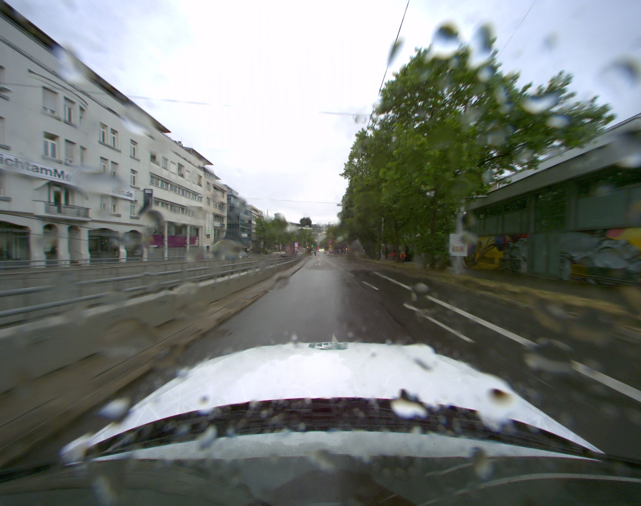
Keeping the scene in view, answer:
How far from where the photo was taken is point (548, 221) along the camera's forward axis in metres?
14.7

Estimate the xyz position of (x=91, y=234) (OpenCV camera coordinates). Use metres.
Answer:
(-22.42, -1.66, 23.03)

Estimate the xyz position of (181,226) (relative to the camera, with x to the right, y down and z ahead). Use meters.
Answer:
(-27.81, -4.78, 46.34)

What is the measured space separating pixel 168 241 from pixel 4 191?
20468 millimetres

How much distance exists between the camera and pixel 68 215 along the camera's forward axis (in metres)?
21.0

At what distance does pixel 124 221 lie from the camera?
88.8 feet

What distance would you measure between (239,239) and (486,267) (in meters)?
65.2

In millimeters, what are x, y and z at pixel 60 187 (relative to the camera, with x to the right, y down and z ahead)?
(-23964, -5690, 21725)

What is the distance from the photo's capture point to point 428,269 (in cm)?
1602

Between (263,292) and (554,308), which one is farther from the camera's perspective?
(263,292)

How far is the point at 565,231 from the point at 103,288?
23752 mm

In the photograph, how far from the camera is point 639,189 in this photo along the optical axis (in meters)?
4.31

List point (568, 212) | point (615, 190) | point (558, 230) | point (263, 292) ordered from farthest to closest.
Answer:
1. point (558, 230)
2. point (568, 212)
3. point (615, 190)
4. point (263, 292)

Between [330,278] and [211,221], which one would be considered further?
[211,221]

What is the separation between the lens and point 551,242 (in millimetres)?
13472

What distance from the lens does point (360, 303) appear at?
7.04m

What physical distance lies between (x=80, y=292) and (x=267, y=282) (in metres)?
8.67

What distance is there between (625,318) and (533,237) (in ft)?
40.9

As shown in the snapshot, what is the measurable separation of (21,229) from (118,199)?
363 inches

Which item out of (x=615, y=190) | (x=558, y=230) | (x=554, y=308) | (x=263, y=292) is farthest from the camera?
(x=558, y=230)

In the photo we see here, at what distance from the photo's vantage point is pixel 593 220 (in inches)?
433

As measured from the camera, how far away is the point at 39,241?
1857 cm
